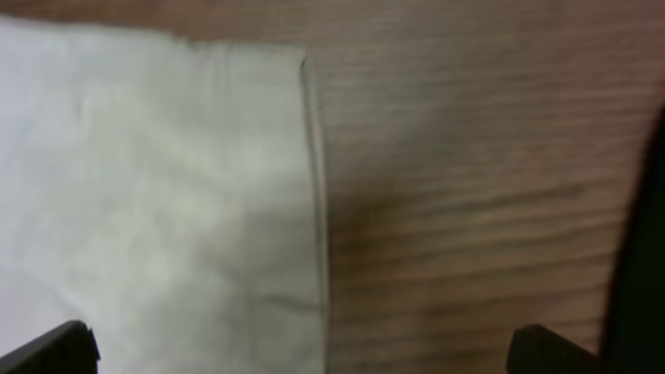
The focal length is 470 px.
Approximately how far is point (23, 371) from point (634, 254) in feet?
0.631

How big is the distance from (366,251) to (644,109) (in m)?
0.115

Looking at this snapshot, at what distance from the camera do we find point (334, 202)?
0.595 feet

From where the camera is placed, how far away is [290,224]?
182 mm

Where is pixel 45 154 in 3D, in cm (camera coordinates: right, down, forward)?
(-11.9, -1.4, 18.3)

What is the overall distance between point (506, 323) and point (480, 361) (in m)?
0.018

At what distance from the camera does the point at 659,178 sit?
0.578ft

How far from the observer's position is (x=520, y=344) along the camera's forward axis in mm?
94

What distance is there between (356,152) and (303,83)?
0.034m

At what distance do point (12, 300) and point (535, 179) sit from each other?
8.50 inches

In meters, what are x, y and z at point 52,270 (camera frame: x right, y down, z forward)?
(-0.116, 0.034, 0.185)

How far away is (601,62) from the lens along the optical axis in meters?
0.178

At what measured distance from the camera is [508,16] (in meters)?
0.178

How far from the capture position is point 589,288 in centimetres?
18.0

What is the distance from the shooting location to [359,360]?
18.3 cm

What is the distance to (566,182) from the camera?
0.179 meters

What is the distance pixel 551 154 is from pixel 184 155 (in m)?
0.141

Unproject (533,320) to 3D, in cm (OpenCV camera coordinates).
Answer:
(7.6, 5.0, 18.1)
